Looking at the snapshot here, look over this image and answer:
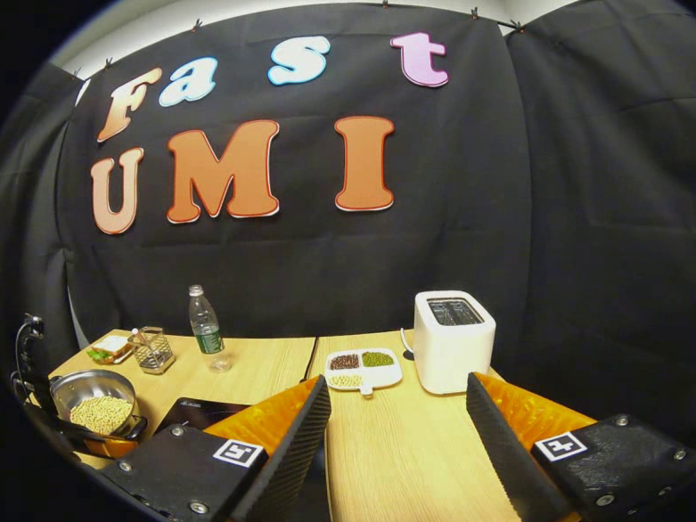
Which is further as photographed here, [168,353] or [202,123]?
[202,123]

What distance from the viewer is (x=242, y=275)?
850 millimetres

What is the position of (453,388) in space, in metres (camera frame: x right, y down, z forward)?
(0.183, 0.268, 0.449)

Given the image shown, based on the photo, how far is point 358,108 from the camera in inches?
30.79

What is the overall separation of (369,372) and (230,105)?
3.161 ft

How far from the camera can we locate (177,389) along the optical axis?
20.84 inches

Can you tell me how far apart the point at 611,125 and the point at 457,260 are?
0.728 m

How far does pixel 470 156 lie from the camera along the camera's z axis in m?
0.808

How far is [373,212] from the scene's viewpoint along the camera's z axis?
2.757ft

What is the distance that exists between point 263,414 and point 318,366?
0.580 meters

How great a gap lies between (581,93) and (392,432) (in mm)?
1181

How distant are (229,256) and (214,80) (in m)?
0.693

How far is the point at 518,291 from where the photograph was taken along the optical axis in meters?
0.858

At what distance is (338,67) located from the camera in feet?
2.472

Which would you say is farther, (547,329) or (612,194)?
(547,329)

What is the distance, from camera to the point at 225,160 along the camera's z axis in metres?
0.782

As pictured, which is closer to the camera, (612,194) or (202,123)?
(612,194)

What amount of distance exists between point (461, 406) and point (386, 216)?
621 mm

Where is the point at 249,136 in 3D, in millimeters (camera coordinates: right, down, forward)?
(-319, -429, 778)

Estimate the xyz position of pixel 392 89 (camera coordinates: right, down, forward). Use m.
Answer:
(0.122, -0.637, 0.772)

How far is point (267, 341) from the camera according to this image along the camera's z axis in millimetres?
811
